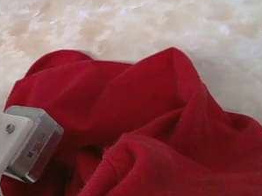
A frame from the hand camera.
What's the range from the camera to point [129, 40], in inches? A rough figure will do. 18 in
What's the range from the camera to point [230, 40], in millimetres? 428 mm
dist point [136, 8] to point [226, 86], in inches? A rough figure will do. 7 in
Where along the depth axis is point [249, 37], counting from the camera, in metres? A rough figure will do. 0.43 m
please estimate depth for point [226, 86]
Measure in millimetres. 393 mm
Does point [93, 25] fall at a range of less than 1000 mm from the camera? yes
